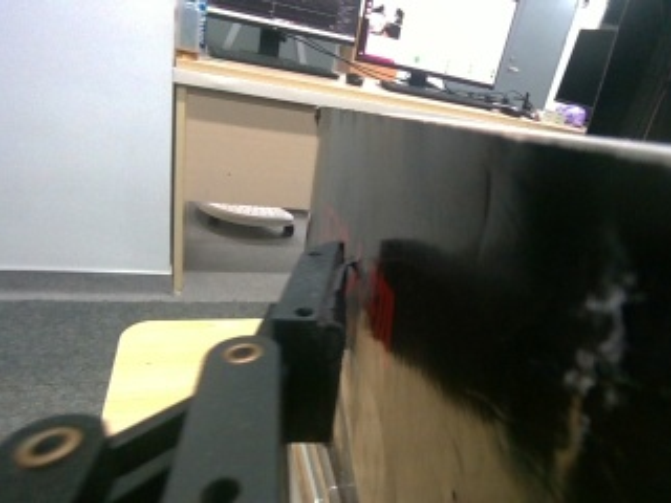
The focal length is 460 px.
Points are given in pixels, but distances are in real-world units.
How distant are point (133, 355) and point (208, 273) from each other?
1377mm

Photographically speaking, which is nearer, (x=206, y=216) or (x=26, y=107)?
(x=26, y=107)

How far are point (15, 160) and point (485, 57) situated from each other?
5.593 ft

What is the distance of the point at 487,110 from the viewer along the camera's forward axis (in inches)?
67.84

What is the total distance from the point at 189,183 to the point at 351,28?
0.871m

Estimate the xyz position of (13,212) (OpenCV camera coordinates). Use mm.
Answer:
(-922, -112, 1390)

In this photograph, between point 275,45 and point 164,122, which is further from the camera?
point 275,45

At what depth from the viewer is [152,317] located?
57.64 inches

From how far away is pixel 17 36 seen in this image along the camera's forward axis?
120.0cm

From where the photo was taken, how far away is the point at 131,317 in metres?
1.451

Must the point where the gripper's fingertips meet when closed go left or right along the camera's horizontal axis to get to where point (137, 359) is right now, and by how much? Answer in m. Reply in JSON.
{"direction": "left", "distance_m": 0.187}

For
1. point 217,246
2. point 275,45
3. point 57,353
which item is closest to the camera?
point 57,353

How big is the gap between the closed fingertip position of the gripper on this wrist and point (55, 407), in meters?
1.250

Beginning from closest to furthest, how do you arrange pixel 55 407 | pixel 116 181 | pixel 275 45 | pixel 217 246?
pixel 55 407
pixel 116 181
pixel 275 45
pixel 217 246

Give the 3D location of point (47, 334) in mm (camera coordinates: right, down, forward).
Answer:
(-794, 230, 1330)

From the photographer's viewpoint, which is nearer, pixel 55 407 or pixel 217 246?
pixel 55 407

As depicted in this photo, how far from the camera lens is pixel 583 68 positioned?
1.829 metres

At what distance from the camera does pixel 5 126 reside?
1.285 m

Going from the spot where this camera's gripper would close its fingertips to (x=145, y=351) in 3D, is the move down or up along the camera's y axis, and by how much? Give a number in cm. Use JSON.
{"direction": "down", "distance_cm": 7.9}

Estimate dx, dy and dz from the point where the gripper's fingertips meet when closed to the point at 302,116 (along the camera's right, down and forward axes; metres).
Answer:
(-0.118, -0.433, 1.333)

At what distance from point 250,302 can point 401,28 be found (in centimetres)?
119.8

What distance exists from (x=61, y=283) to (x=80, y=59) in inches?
26.85

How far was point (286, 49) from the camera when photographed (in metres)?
1.826

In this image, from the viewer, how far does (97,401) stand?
1142 mm

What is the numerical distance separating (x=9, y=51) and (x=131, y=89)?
10.81 inches

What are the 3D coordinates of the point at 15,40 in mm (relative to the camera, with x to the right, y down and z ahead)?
(-792, -526, 1204)

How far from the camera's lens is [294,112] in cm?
143.5
